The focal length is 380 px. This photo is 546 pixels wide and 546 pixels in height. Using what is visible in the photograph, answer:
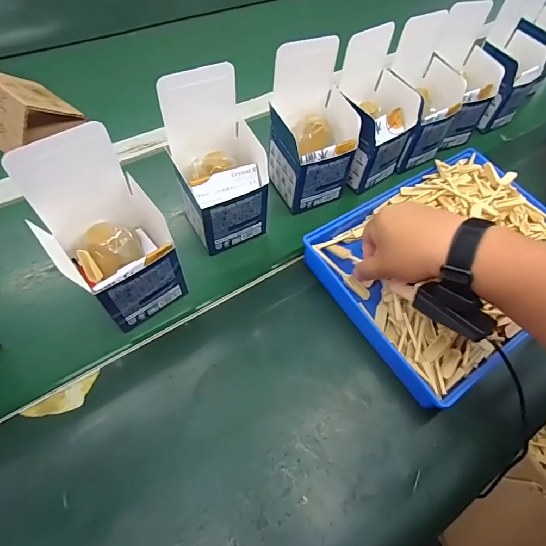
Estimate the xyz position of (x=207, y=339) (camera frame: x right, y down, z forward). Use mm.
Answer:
(-69, 70, 414)

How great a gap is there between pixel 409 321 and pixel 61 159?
1.187 ft

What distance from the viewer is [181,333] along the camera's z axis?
0.416m

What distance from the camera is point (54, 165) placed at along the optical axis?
32.6cm

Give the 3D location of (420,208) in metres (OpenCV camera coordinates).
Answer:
(0.146, -0.064, 0.361)

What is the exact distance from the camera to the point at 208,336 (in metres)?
0.415

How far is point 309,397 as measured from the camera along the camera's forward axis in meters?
0.390

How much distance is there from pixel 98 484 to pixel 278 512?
162 mm

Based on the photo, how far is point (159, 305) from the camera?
421mm

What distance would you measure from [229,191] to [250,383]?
210 millimetres

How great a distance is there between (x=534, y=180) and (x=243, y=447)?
22.53 inches

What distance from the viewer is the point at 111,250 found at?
14.60 inches

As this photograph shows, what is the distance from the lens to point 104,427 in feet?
1.224

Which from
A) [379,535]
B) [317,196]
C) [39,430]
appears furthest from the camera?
[317,196]

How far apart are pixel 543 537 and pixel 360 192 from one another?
54.6cm

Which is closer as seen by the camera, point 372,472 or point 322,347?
point 372,472

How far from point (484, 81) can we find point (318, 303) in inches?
17.10

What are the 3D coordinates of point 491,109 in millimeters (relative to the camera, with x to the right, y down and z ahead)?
(364, -272, 595)

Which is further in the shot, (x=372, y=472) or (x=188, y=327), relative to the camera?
(x=188, y=327)

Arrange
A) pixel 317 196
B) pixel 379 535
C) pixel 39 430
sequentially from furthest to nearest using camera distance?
pixel 317 196, pixel 39 430, pixel 379 535

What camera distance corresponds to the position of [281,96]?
447mm

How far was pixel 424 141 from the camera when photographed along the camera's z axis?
0.518m

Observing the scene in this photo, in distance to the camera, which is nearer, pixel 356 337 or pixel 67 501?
pixel 67 501
